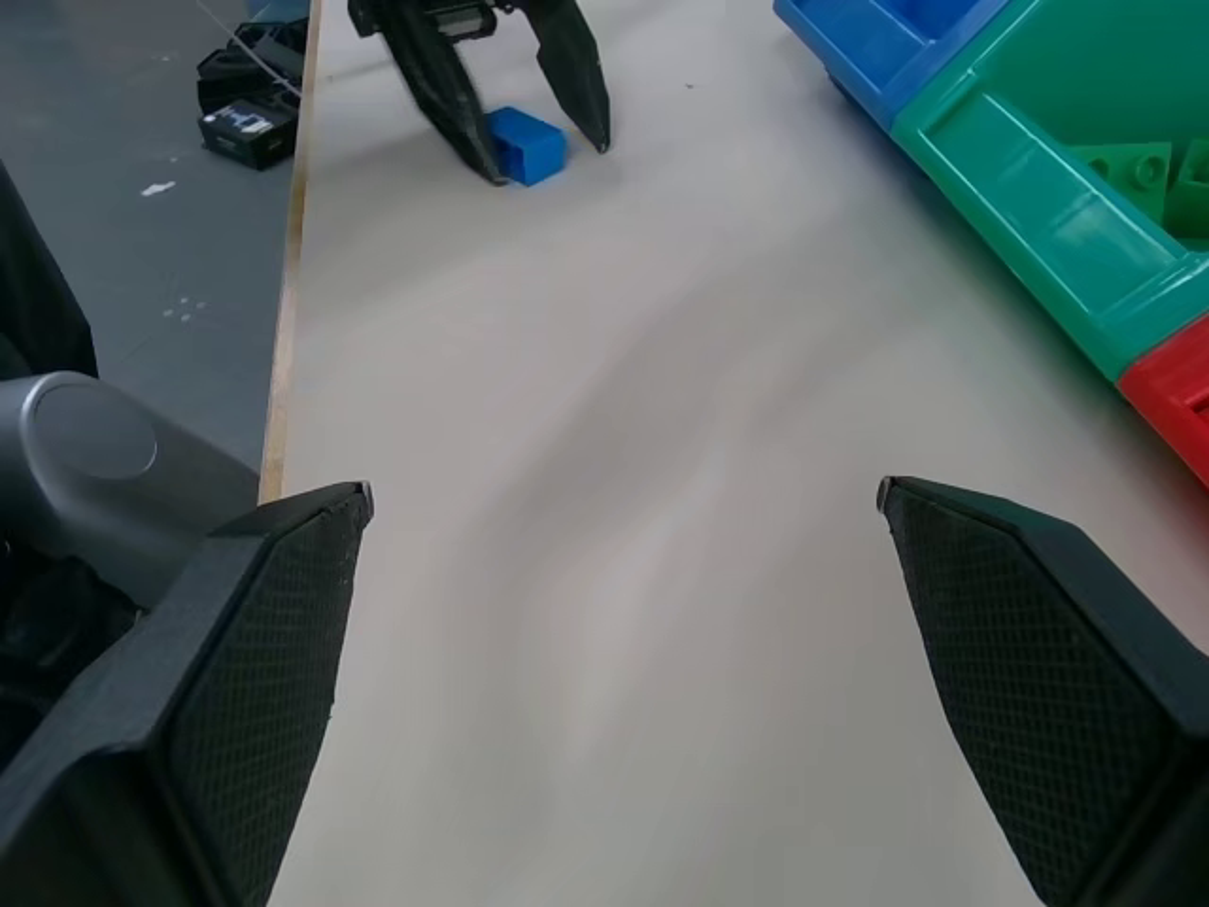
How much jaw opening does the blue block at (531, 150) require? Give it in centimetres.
Around 2.3cm across.

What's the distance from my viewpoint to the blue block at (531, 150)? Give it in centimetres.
About 26.6cm from the camera.

